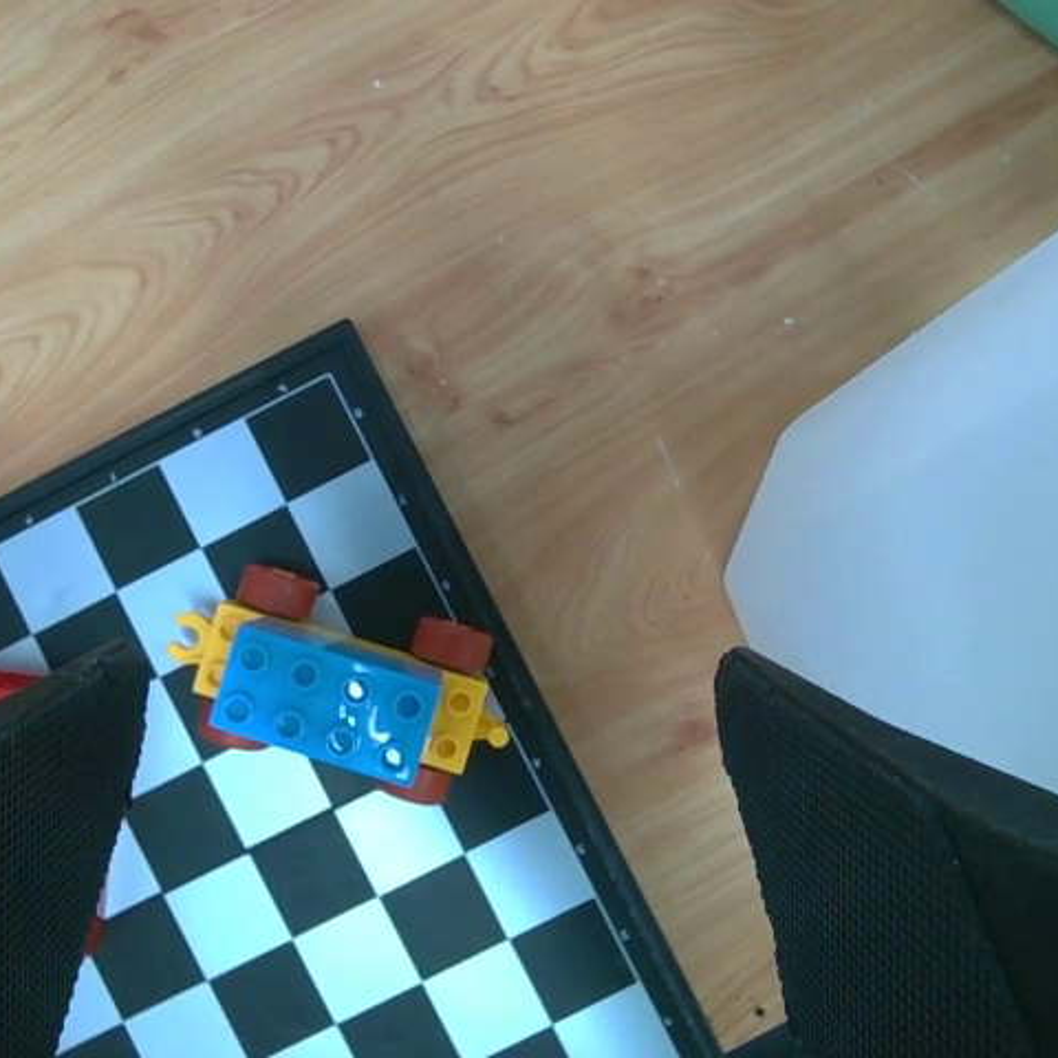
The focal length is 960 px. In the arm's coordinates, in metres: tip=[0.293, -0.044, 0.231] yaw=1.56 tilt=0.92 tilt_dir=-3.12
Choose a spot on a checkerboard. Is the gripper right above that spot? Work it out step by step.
Checkerboard: pixel (428, 882)
Going straight down, the gripper lands at: (457, 615)
Offset right in the image: about -0.009 m
Offset up in the image: about -0.098 m
Image right, in the arm's axes = (cos(yaw), sin(yaw)) = (cos(1.56), sin(1.56)) = (0.011, 1.000)
Image up, in the arm's axes = (-sin(yaw), cos(yaw)) = (-1.000, 0.011)
Move = offset right * image right + offset up * image up = -0.009 * (0.011, 1.000) + (-0.098) * (-1.000, 0.011) = (0.098, -0.010) m
Target = tip + move = (0.293, -0.044) + (0.098, -0.010) = (0.391, -0.054) m
Distance to move = sqrt(0.098^2 + (-0.010)^2) = 0.099 m
Lined up (within 0.02 m)? 0.099 >= 0.02, so no
